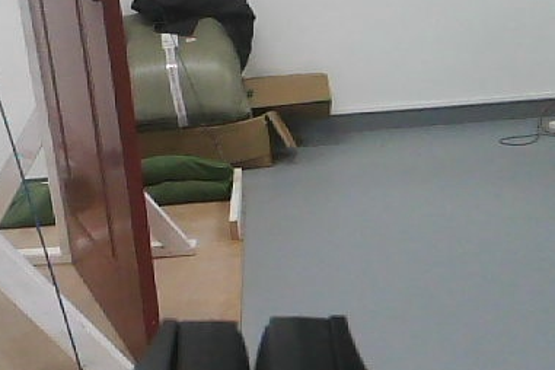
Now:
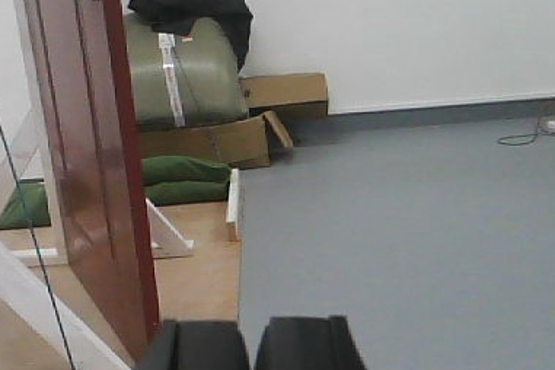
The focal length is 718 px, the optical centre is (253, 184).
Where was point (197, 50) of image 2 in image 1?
[200, 50]
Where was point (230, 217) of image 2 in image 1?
[233, 217]
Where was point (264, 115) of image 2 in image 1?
[266, 115]
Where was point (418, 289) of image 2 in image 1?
[419, 287]
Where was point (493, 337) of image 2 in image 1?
[493, 335]
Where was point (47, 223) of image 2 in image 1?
[51, 222]
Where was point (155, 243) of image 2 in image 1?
[157, 242]
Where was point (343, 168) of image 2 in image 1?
[345, 168]
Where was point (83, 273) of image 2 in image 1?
[86, 271]
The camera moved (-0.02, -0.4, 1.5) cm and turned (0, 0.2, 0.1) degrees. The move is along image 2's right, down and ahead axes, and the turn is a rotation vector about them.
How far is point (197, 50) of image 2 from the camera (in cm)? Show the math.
In image 1: (200, 50)
Lens distortion: small
Corrected for the turn = (200, 50) rotated by (0, -0.2, -0.1) degrees = (197, 50)
Parallax in x = 197 - 197 = 0 px, too small to triangulate
Estimated depth ≈ 345.0 cm
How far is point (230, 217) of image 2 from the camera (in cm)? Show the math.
In image 1: (233, 217)
Lens distortion: small
Corrected for the turn = (233, 217) rotated by (0, -0.2, -0.1) degrees = (231, 217)
Parallax in x = 231 - 230 = 1 px, too small to triangulate
Estimated depth ≈ 263.8 cm
